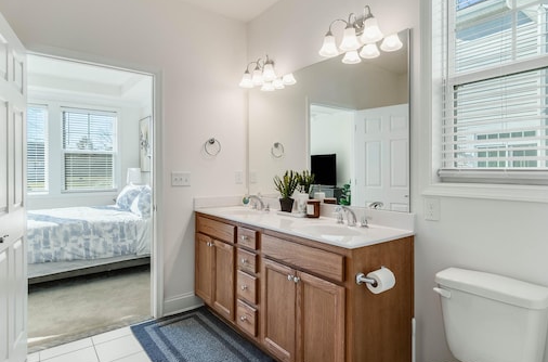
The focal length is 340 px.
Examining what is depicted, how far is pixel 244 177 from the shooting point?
10.6ft

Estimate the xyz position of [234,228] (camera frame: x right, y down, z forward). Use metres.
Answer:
(-0.27, 0.33, 2.38)

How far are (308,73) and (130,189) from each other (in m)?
3.42

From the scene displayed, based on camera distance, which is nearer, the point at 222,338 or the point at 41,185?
the point at 222,338

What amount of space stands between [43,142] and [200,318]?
4.11 metres

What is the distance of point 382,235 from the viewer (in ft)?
5.56

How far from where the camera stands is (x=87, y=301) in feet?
10.4

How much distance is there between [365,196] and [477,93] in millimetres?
844

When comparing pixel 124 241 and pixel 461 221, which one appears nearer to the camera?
pixel 461 221

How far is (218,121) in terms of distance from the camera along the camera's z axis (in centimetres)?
307

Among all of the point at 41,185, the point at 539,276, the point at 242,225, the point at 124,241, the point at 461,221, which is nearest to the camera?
the point at 539,276

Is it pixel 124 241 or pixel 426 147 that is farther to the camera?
pixel 124 241

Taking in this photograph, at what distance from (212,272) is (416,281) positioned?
1535mm

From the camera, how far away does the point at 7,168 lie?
5.92ft

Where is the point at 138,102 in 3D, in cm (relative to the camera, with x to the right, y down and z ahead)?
(-230, -134, 586)

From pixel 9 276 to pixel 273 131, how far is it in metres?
1.99

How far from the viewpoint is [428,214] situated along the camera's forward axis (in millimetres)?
1751

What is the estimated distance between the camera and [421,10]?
5.75ft

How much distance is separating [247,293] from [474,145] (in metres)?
1.61

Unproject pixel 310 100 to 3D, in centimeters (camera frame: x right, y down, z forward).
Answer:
(28, -62, 256)

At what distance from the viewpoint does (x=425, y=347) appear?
178 cm

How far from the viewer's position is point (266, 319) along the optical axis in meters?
2.04

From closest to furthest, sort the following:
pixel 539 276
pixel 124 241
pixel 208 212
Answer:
pixel 539 276 → pixel 208 212 → pixel 124 241
